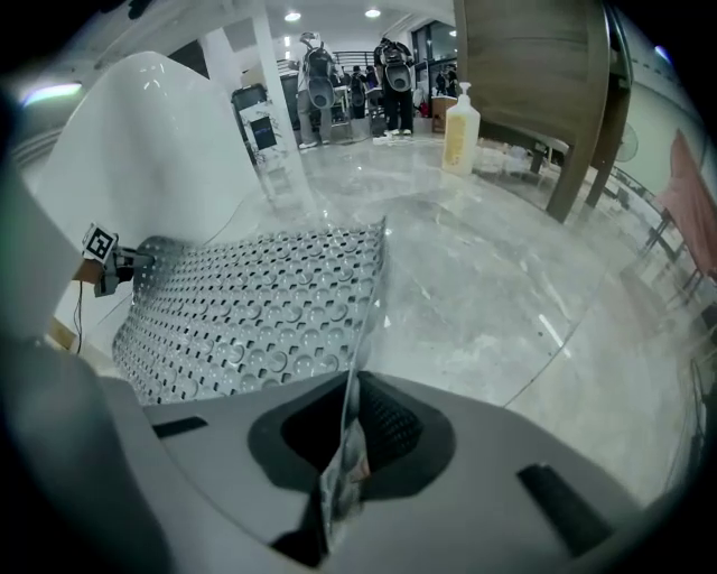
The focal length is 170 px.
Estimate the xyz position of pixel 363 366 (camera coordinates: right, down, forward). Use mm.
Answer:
(2, 71, 145)

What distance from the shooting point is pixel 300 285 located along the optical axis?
209 mm

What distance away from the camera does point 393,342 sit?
15.7 cm

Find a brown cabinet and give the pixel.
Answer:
(528, 67)

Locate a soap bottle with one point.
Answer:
(457, 132)

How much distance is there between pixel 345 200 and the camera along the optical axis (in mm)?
382

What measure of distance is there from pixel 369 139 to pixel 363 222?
2010 mm

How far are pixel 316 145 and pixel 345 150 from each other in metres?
1.415

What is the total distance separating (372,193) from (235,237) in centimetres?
35.9

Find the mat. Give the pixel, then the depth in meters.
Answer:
(259,313), 0.187 meters

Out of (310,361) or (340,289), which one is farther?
(340,289)

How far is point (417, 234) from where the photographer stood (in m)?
0.261

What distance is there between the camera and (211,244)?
35.4 centimetres

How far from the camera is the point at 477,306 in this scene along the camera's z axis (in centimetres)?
16.9

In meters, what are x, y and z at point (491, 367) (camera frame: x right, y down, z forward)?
(0.123, 0.075, 0.128)

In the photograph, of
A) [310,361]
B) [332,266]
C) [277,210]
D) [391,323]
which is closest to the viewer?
[310,361]

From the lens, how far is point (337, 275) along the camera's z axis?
0.699ft

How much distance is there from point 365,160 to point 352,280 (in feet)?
2.493

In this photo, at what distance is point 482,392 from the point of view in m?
0.116

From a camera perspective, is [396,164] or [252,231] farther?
[396,164]
